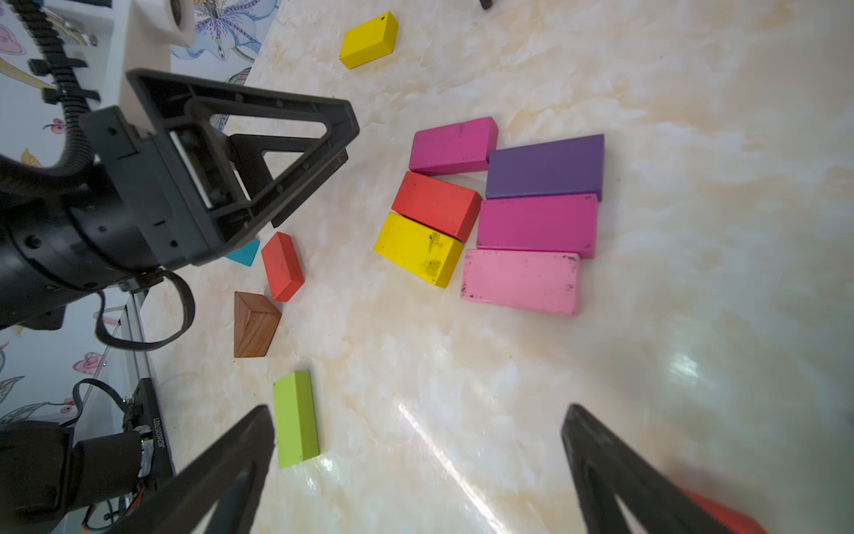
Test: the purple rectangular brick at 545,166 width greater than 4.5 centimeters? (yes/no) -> No.
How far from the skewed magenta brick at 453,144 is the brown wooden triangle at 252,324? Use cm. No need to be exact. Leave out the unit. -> 22
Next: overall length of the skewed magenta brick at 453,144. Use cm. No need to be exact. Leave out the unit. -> 6
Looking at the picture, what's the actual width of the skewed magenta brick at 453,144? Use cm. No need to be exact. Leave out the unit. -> 3
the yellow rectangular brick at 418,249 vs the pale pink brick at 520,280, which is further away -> yellow rectangular brick
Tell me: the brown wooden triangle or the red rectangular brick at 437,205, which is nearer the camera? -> red rectangular brick
